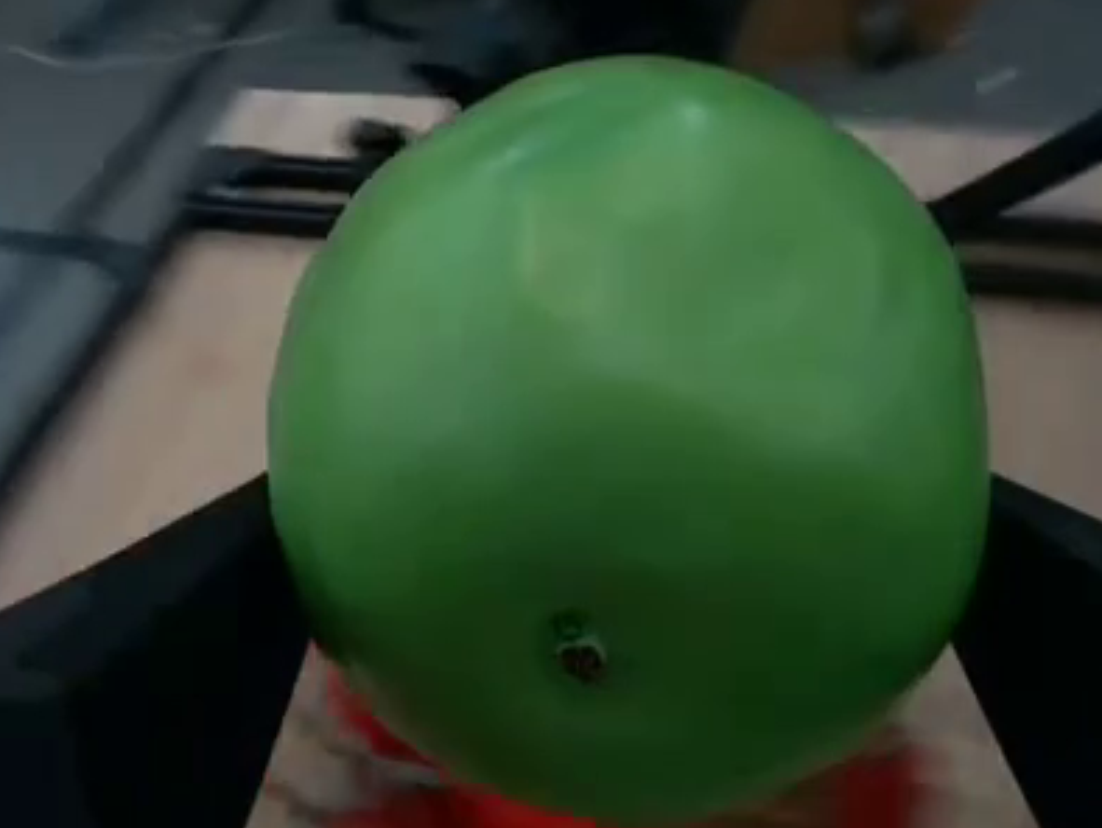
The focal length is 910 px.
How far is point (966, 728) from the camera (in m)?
0.41
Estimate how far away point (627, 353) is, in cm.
7.1
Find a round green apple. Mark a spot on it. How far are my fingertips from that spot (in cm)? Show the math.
Where the fingertips would meet: at (642, 514), depth ≈ 11.0 cm
Round green apple: at (627, 418), depth ≈ 7.1 cm
Forward = object depth - fingertip depth = 7.1 - 11.0 = -3.9 cm
Right of the fingertips ≈ -0.5 cm
Down from the fingertips ≈ -1.4 cm
Straight-line distance = sqrt(forward^2 + right^2 + down^2) = sqrt((-3.9)^2 + (-0.5)^2 + (-1.4)^2) = 4.2 cm
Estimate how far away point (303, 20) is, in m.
2.62
